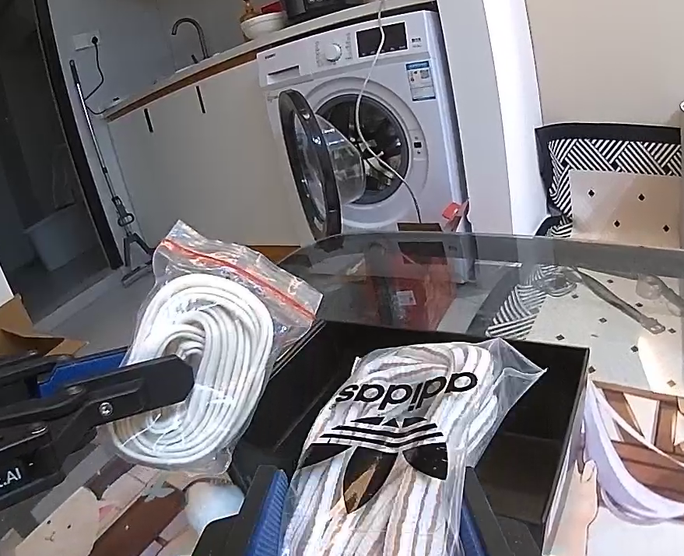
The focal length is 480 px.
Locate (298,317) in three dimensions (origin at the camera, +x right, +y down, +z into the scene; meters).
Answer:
(-0.019, 0.017, 0.210)

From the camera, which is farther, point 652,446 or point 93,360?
point 652,446

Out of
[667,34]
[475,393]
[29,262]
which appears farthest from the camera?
[29,262]

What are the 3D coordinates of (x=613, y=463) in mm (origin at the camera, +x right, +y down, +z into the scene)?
(163, 105, 237)

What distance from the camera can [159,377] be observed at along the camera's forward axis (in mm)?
169

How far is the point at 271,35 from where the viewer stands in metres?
1.449

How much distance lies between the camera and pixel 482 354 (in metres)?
0.133

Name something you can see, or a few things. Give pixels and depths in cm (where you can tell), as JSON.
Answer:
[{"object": "plush toy", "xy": [62, 536], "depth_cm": 27.7}, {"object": "black box", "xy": [537, 399]}]

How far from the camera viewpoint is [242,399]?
0.594 feet

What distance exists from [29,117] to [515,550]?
2912mm

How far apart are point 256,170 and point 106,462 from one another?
1.596 m

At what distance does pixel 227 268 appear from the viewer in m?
0.206

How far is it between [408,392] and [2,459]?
121 mm

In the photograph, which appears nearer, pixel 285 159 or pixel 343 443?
pixel 343 443

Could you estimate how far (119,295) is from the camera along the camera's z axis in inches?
85.67

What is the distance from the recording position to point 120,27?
215.9cm

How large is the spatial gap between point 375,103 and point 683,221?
103.6 centimetres

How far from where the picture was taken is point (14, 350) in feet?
4.164
